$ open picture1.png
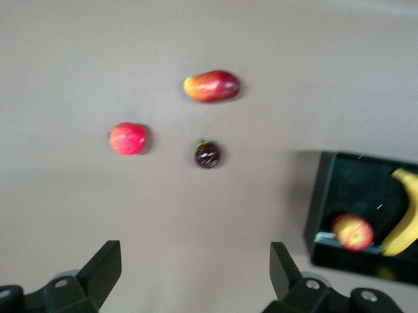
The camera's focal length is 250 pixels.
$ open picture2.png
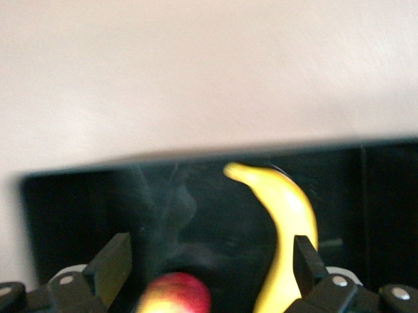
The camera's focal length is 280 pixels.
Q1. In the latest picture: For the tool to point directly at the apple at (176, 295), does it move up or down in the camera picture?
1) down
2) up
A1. 1)

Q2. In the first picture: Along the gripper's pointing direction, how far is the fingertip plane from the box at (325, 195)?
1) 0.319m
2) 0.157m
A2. 1)

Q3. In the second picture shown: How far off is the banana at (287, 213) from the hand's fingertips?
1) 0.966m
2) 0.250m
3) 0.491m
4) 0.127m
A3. 4)

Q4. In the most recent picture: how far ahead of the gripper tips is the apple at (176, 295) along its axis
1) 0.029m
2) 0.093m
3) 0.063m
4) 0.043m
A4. 2)

